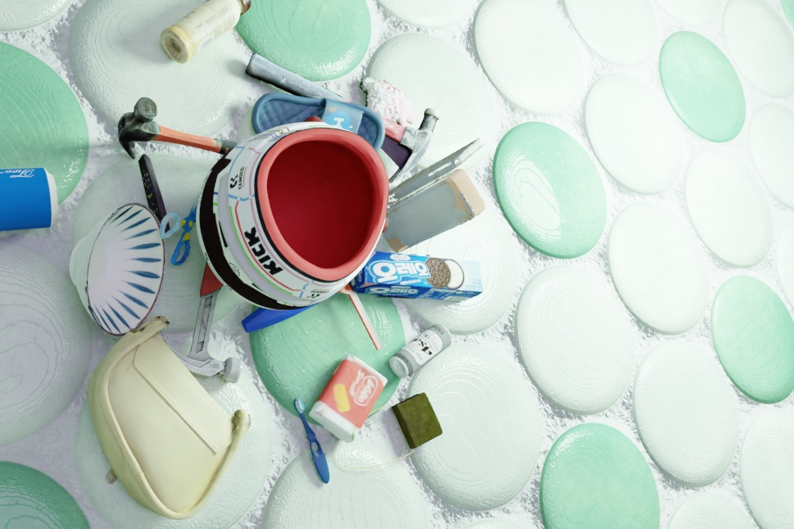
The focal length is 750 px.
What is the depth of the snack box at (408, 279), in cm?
121.9
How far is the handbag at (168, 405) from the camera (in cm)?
98.5
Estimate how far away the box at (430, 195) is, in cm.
117.0
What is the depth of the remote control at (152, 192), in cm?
107.7
